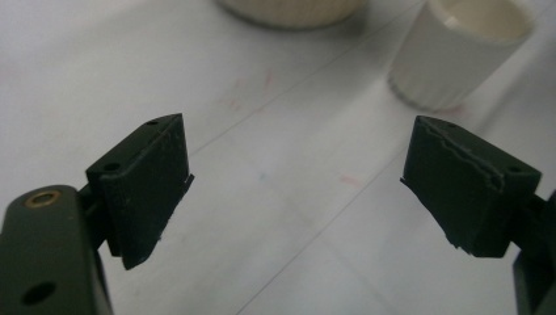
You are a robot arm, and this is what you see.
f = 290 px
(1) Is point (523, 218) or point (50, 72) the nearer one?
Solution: point (523, 218)
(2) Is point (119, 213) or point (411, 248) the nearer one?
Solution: point (119, 213)
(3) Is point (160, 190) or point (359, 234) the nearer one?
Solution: point (160, 190)
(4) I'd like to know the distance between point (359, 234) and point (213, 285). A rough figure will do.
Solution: 4 inches
